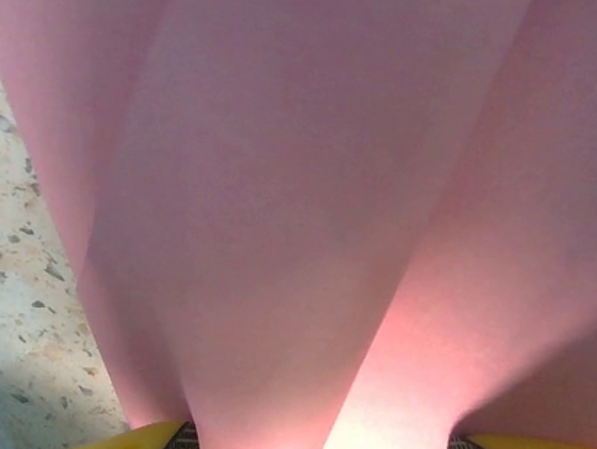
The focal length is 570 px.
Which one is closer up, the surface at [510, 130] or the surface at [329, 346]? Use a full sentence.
Of the surface at [510, 130] and the surface at [329, 346], the one in front from the camera's view is the surface at [510, 130].

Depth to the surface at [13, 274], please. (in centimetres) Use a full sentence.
Measured from the camera, the surface at [13, 274] is 10.3 cm away.

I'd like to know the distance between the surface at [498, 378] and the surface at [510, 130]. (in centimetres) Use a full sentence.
The surface at [498, 378] and the surface at [510, 130] sit about 3.6 cm from each other.

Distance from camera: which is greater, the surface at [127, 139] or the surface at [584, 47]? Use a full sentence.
Comparing the surface at [584, 47] and the surface at [127, 139], the more distant object is the surface at [127, 139].

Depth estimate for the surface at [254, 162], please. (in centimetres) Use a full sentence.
From the look of it, the surface at [254, 162] is 7.4 cm from the camera.

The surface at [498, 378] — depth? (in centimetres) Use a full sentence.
The camera sees the surface at [498, 378] at a depth of 7.8 cm.

